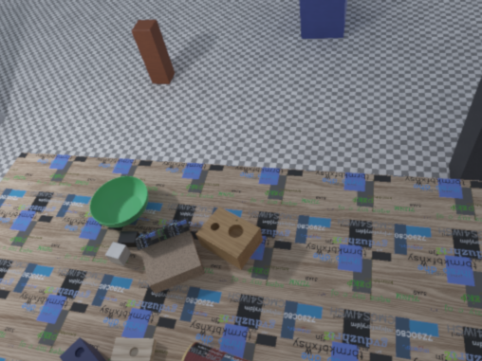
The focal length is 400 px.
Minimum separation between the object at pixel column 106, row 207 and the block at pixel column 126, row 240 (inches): 0.4
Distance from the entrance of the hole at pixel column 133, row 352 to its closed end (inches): 0.3
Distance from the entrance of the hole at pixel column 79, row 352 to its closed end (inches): 0.2
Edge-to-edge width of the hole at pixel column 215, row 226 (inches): 0.8
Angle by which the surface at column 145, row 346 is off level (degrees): 0
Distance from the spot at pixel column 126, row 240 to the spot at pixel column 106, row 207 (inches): 5.2
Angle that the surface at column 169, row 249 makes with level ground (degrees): 0
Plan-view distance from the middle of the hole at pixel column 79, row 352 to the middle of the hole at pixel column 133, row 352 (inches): 3.1
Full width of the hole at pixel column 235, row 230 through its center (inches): 1.3
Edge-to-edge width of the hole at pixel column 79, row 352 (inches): 0.7
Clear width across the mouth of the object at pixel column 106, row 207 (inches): 5.4
